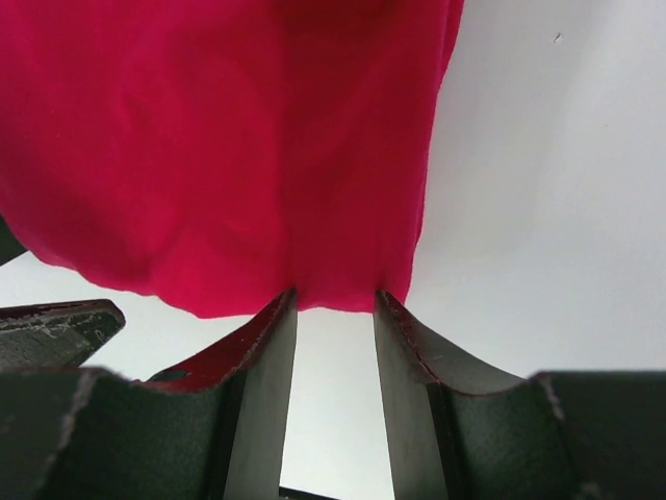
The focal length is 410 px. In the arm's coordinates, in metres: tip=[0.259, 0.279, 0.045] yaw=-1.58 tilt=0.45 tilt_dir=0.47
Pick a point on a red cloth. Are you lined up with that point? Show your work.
Red cloth: pixel (206, 155)
Spot straight below the gripper: (339, 276)
Error right in the image ≈ -0.048 m
Error up in the image ≈ 0.047 m
Image right, in the arm's axes = (cos(yaw), sin(yaw)) = (cos(-1.58), sin(-1.58)) = (-0.009, -1.000)
Image up, in the arm's axes = (-sin(yaw), cos(yaw)) = (1.000, -0.009)
Move = error right × image right + error up × image up = -0.048 × (-0.009, -1.000) + 0.047 × (1.000, -0.009) = (0.047, 0.048) m
Target = tip + move = (0.259, 0.279) + (0.047, 0.048) = (0.306, 0.327) m
Distance to move = √(0.047² + 0.048²) = 0.067 m
Lined up (within 0.02 m)? 0.067 ≥ 0.02, so no
